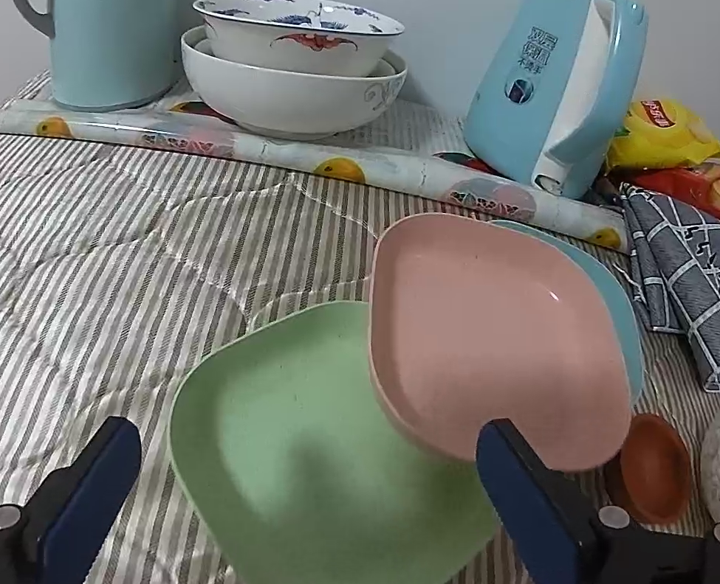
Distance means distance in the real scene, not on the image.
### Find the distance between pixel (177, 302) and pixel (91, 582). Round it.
16 centimeters

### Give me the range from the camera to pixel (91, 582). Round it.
14 centimeters

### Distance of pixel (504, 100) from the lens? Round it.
37 centimeters

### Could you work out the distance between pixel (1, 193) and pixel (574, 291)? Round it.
40 centimeters

